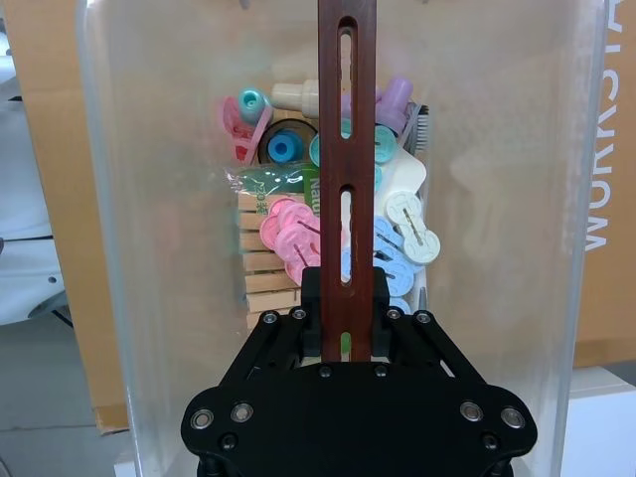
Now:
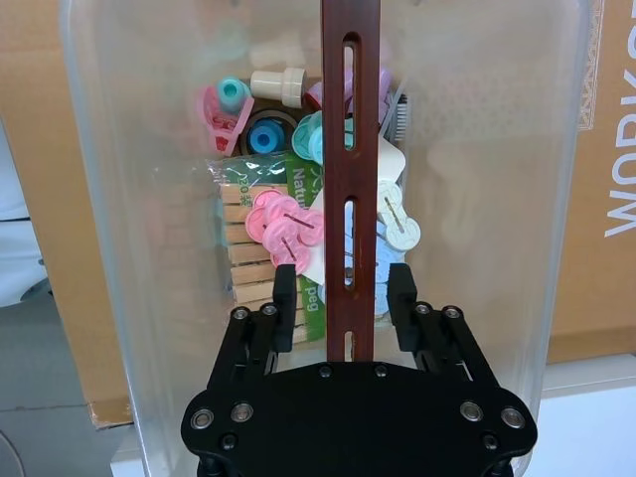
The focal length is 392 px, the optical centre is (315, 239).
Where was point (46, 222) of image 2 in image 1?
[67, 238]
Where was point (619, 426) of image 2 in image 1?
[593, 434]
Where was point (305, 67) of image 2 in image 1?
hidden
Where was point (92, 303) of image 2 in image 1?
[104, 313]
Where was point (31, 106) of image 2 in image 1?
[60, 137]
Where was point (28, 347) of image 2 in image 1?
[28, 366]
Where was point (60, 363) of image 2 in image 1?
[59, 382]
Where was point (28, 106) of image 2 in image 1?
[58, 137]
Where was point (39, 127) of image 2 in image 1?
[66, 155]
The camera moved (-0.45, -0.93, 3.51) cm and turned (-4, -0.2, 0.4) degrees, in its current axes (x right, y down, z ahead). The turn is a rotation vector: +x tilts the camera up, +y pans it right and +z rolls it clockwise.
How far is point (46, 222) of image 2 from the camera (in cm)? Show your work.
Same point in image 1: (67, 238)
Lens distortion: small
With the camera's turn undone = (67, 238) rotated by (4, 0.2, -0.4) degrees = (68, 212)
Shift in x = 68 − 46 = 22 px
Pixels from centre = 68 − 315 = -247 px
Depth = (focal length × move right − pixels from centre × move ahead) ÷ shift = (392 × (-0.45) − (-247) × 3.51) ÷ 22 = (-176.4 − (-866.97)) ÷ 22 = 690.57 ÷ 22 = 31.4 cm
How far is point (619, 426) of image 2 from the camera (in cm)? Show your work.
Same point in image 1: (593, 434)
Lens distortion: small
With the camera's turn undone = (593, 434) rotated by (4, 0.2, -0.4) degrees = (588, 400)
Shift in x = 588 − 619 = -31 px
Pixels from centre = 588 − 315 = 273 px
Depth = (focal length × move right − pixels from centre × move ahead) ÷ shift = (392 × (-0.45) − 273 × 3.51) ÷ (-31) = (-176.4 − 958.23) ÷ (-31) = -1134.63 ÷ (-31) = 36.6 cm
